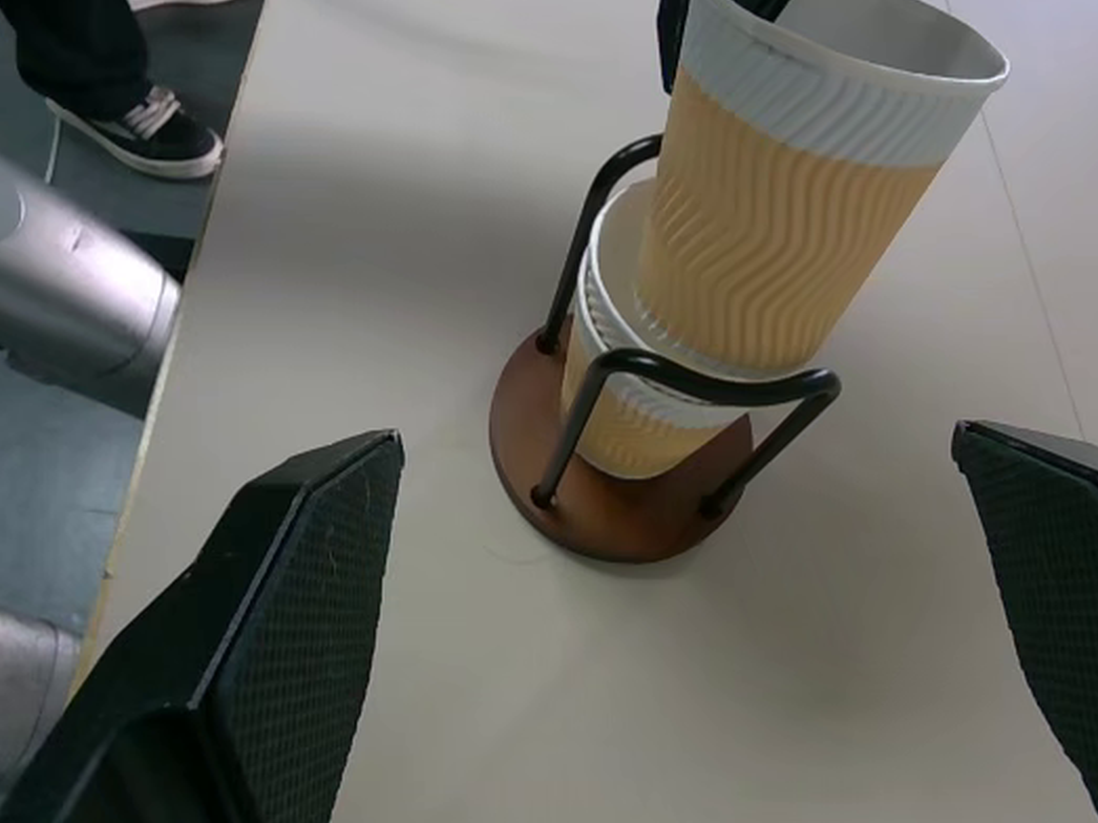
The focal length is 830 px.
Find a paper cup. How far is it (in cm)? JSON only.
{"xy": [813, 124], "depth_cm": 16.5}
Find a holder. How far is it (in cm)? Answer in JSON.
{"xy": [603, 517], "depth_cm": 29.9}
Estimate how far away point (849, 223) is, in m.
0.183
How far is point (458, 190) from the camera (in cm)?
36.4
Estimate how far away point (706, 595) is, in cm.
30.4
